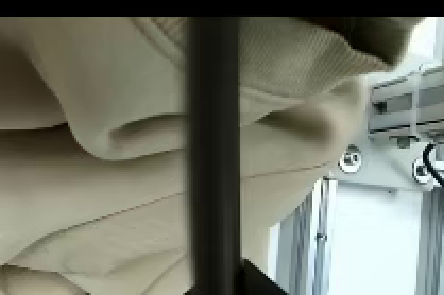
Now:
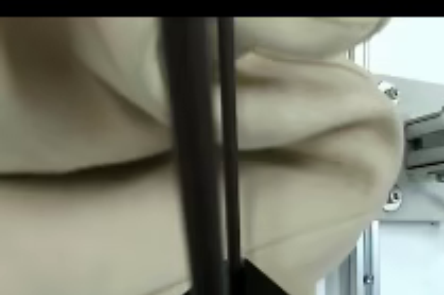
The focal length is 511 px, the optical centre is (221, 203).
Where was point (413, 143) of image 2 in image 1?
[378, 107]
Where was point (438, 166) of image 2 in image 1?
[399, 130]
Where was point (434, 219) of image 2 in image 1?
[392, 186]
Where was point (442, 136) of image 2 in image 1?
[406, 101]
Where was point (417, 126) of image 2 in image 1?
[383, 90]
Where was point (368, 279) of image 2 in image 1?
[321, 237]
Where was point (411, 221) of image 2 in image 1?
[369, 186]
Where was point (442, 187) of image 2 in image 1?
[402, 154]
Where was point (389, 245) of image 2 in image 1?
[346, 206]
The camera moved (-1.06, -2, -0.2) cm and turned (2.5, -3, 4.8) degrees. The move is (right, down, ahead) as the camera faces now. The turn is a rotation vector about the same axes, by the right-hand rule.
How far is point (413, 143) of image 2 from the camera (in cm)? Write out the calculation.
Same point in image 1: (378, 107)
Lens distortion: small
Corrected for the turn = (378, 107) rotated by (-2.5, 3, -4.8) degrees = (399, 114)
Disparity in y = 114 - 143 = -29 px
Pixels from centre = 114 - 203 = -89 px
Depth = (focal length * move down - pixels from centre * move ahead) / disparity = (511 * (-2) - (-89) * (-0.2)) / (-29) = (-1022 - 17.8) / (-29) = -1039.8 / (-29) = 35.9 cm
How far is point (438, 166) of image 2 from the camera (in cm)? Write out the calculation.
Same point in image 1: (399, 130)
Lens distortion: small
Corrected for the turn = (399, 130) rotated by (-2.5, 3, -4.8) degrees = (422, 135)
Disparity in y = 135 - 166 = -31 px
Pixels from centre = 135 - 203 = -68 px
Depth = (focal length * move down - pixels from centre * move ahead) / disparity = (511 * (-2) - (-68) * (-0.2)) / (-31) = (-1022 - 13.6) / (-31) = -1035.6 / (-31) = 33.4 cm
